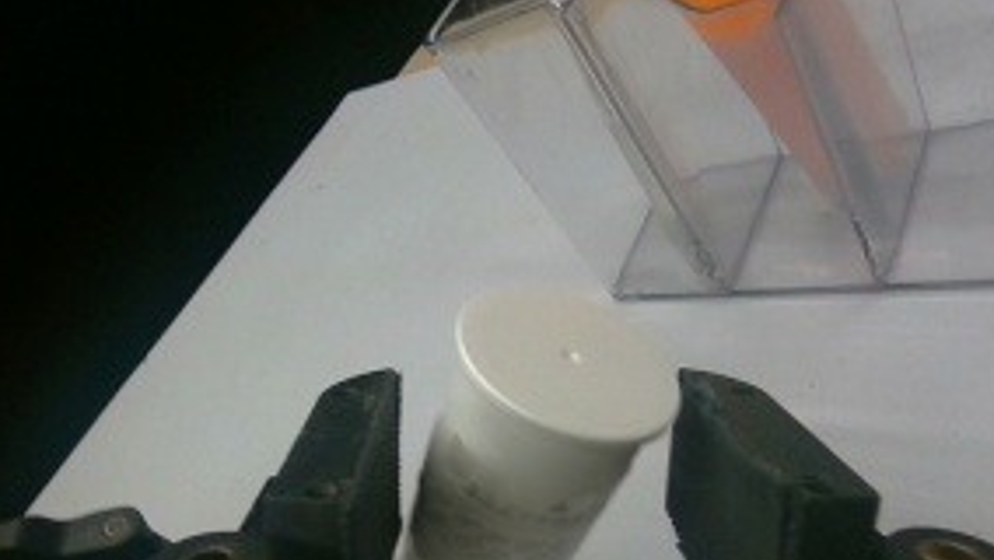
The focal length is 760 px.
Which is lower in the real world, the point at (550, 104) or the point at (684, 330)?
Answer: the point at (684, 330)
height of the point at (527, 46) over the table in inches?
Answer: 3.7 inches
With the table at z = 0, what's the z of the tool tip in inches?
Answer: 3.3 inches
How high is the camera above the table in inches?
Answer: 6.2 inches
